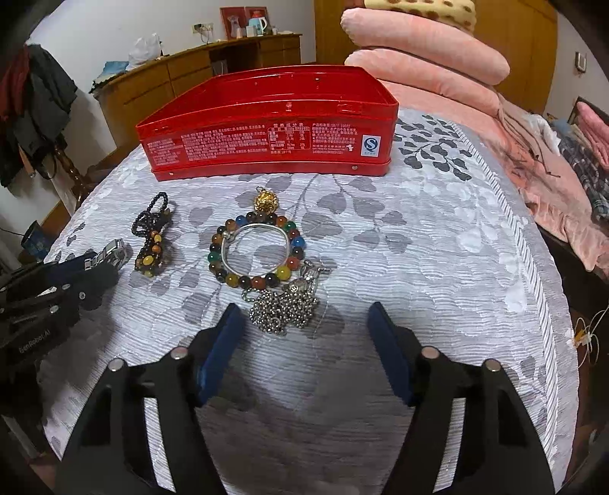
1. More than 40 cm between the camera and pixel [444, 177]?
no
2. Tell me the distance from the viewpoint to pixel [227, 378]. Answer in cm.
around 10.1 cm
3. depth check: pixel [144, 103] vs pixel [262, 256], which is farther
pixel [144, 103]
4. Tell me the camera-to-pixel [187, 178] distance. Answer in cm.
around 20.8 cm
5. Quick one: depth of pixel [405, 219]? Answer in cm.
around 16.2 cm
